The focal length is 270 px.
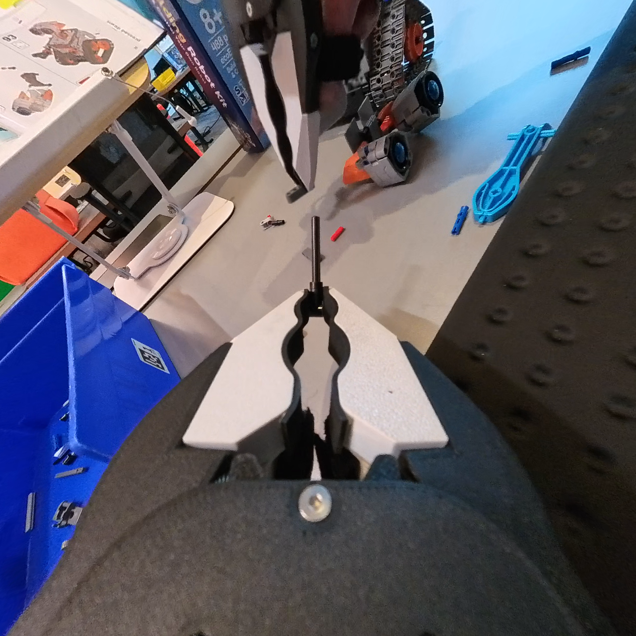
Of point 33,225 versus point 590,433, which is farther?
point 33,225

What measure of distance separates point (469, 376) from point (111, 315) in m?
0.291

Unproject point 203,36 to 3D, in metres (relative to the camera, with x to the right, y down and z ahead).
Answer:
(-0.147, -0.361, 0.343)

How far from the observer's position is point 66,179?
1553 mm

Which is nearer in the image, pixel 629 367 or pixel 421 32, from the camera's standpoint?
pixel 629 367

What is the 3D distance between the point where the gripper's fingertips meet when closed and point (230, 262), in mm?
207

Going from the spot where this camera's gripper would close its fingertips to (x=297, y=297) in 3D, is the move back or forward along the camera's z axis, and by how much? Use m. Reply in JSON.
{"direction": "back", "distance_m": 0.031}

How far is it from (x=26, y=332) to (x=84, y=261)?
279.8cm

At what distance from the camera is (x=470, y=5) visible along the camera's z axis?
367 mm

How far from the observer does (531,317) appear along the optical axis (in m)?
0.126

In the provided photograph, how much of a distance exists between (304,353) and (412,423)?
5.47 inches

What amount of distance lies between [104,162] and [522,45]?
4.909 feet

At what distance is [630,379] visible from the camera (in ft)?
0.329

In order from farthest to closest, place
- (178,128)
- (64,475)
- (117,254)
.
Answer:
(178,128)
(117,254)
(64,475)

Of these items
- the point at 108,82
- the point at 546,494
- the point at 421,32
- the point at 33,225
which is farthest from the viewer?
the point at 33,225

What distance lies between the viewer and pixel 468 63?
0.976ft

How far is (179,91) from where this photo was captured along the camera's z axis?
3.571 meters

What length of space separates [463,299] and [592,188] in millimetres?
88

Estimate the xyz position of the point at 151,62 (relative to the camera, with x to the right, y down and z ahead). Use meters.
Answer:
(-2.032, -3.113, 3.250)

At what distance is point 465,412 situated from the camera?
0.230ft

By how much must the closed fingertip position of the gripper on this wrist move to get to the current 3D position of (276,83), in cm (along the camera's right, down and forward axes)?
(-3.0, -15.1, 3.7)

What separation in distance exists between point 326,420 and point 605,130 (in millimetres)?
239

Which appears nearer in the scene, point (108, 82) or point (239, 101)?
point (108, 82)

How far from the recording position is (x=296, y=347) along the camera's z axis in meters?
0.104

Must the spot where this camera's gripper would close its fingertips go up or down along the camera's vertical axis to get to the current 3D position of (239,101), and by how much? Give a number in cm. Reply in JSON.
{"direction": "up", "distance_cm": 31.0}

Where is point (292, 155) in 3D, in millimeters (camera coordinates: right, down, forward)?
(-22, -141, 232)

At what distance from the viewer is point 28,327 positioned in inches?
11.15
